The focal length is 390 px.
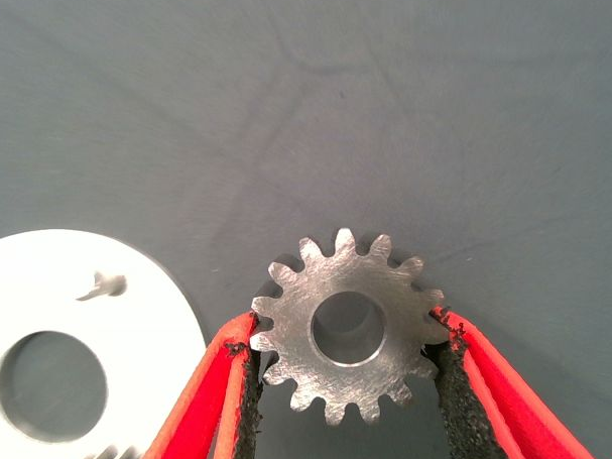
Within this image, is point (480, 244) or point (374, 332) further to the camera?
point (480, 244)

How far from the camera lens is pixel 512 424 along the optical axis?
67 mm

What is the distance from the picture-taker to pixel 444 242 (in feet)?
0.590

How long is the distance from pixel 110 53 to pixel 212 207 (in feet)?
0.296

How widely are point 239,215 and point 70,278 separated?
0.081 m

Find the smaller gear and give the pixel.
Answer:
[347,327]

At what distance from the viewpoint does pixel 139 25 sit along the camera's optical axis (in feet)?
0.612

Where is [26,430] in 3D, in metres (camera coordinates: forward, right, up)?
(0.177, -0.126, -0.090)

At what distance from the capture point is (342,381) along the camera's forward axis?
80 mm

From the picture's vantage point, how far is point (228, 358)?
3.03 inches

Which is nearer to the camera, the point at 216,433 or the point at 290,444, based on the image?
the point at 216,433

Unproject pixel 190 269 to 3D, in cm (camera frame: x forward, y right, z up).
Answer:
(18.1, -5.4, -1.9)

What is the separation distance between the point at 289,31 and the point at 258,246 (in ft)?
0.346

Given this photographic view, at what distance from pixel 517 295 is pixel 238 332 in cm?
15.1

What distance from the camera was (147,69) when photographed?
186 millimetres

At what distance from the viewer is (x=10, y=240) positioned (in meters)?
0.176

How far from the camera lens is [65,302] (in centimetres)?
17.5
